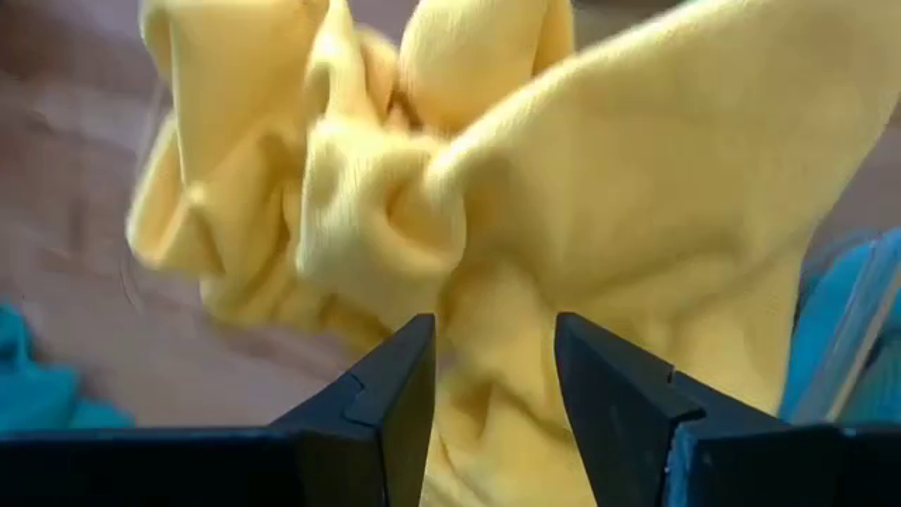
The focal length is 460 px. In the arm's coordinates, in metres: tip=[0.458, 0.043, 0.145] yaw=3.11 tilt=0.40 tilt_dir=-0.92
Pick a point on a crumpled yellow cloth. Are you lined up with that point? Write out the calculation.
Crumpled yellow cloth: pixel (535, 224)
Where the gripper would land: (523, 306)
Error right in the picture ≈ 0.004 m
Error up in the picture ≈ 0.026 m
Picture right, in the arm's axes = (cos(yaw), sin(yaw)) = (cos(3.11), sin(3.11)) = (-1.000, 0.032)
Picture up, in the arm's axes = (-sin(yaw), cos(yaw)) = (-0.032, -1.000)
Move = error right × picture right + error up × picture up = 0.004 × (-1.000, 0.032) + 0.026 × (-0.032, -1.000) = (-0.005, -0.026) m
New position = tip + move = (0.458, 0.043) + (-0.005, -0.026) = (0.453, 0.017) m
Length of the move = √((-0.005)² + (-0.026)²) = 0.026 m
Lined up (within 0.02 m)? 0.026 ≥ 0.02, so no
